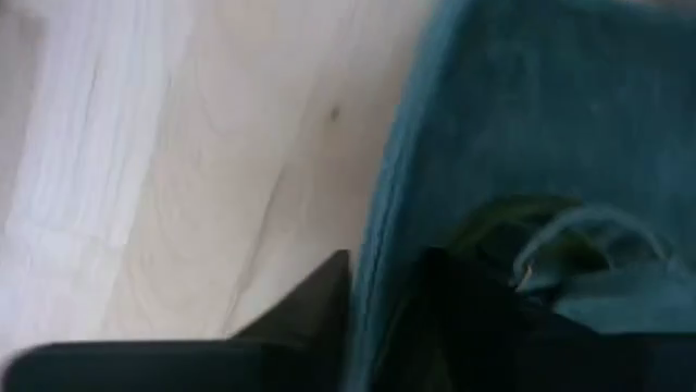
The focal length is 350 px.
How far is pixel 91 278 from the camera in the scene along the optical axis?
0.468 feet

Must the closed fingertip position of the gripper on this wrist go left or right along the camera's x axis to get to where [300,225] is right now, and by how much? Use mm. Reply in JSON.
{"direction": "left", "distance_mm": 30}

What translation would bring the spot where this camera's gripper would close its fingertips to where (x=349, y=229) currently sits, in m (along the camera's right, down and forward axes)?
(-0.011, -0.007, 0.032)

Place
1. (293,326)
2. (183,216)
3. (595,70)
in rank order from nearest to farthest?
(293,326), (595,70), (183,216)

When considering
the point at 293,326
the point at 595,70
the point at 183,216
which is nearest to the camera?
the point at 293,326

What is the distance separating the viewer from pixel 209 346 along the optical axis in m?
0.036

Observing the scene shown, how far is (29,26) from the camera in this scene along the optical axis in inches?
4.75

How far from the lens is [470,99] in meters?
0.119

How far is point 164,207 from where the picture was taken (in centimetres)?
13.7

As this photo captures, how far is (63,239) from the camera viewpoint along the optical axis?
0.455 feet

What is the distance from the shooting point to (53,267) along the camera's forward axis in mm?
141

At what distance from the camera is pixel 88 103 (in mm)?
127

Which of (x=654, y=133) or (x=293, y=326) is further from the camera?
(x=654, y=133)

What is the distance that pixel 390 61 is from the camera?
0.417 ft

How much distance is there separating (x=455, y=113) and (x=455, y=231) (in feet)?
0.132

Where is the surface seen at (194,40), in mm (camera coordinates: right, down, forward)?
(-55, -56, 123)

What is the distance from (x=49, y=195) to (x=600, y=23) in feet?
0.679

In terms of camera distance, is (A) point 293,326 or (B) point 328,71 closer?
(A) point 293,326

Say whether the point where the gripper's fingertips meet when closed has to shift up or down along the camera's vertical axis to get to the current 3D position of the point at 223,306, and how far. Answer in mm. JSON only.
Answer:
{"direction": "down", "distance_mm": 26}

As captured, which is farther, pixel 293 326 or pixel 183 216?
pixel 183 216

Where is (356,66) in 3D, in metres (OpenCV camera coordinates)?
(0.002, -0.048, 0.127)

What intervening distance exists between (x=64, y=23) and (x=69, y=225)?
7.4 cm

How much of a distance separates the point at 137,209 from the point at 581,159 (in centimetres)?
16.5

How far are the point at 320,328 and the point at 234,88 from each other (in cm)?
9.7

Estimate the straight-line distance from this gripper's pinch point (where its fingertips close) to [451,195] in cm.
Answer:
3.4

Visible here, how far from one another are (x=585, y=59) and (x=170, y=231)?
163mm

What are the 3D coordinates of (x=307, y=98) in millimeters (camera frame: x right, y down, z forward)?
(-16, -37, 129)
